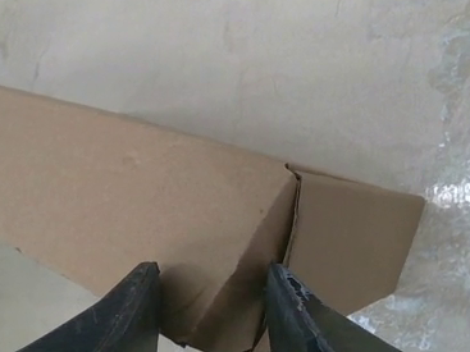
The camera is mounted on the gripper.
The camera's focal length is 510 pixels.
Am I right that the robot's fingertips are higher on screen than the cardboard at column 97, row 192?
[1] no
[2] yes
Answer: 1
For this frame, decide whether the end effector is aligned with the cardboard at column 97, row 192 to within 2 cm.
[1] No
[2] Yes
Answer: 1
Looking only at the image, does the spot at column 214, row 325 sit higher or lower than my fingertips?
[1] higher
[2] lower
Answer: 2
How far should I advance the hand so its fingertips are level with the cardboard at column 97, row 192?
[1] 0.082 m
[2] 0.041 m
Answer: 2
